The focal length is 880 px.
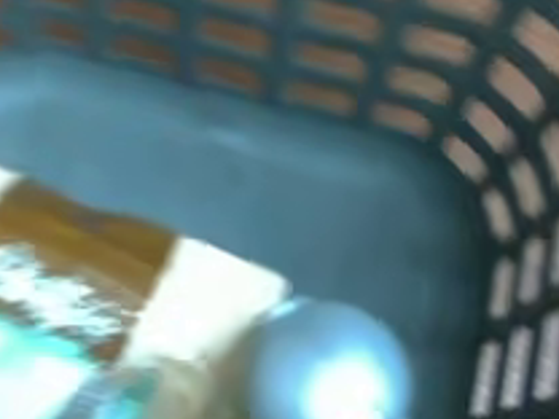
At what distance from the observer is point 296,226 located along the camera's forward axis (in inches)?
13.53

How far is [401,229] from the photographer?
34.5 centimetres

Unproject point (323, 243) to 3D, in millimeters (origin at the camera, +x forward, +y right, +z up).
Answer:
(342, 16, -14)

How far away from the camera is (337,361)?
15.5cm

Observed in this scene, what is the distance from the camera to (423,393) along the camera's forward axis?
0.320m

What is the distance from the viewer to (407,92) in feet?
1.041

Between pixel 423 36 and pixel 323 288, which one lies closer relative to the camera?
pixel 423 36

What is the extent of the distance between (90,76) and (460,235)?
0.159 metres

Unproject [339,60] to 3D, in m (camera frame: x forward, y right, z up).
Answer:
(0.313, 0.020, 0.051)

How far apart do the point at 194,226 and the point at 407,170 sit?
8.6 centimetres

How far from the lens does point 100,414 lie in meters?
0.276

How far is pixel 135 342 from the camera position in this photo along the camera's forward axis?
30.3 centimetres

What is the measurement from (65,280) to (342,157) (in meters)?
0.120

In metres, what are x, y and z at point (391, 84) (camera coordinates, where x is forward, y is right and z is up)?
(0.317, 0.038, 0.043)

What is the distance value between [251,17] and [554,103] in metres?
0.102

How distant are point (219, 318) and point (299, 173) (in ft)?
0.228

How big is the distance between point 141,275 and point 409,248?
104 mm

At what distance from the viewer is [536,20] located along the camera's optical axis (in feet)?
0.859

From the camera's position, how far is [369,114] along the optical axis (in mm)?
336

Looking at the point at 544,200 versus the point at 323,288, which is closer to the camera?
the point at 544,200
